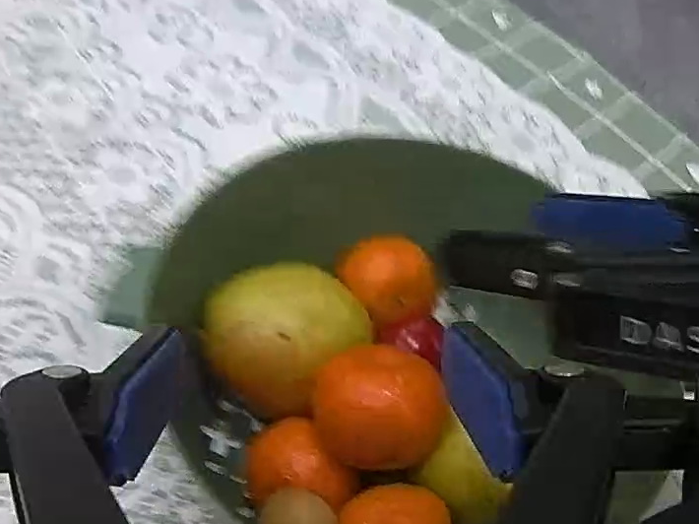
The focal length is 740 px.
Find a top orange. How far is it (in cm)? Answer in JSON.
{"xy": [378, 406], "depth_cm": 23.0}
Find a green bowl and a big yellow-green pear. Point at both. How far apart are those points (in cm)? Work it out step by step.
Green bowl: pixel (309, 187), depth: about 30.8 cm
Big yellow-green pear: pixel (285, 335), depth: about 26.2 cm
Difference in the image plane: about 5.3 cm
Depth difference = 30.8 - 26.2 = 4.6 cm
Distance = sqrt(difference in the image plane^2 + depth difference^2) = sqrt(5.3^2 + 4.6^2) = 7.0 cm
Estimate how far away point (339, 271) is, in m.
0.325
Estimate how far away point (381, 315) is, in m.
0.306
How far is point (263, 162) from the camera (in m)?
0.291
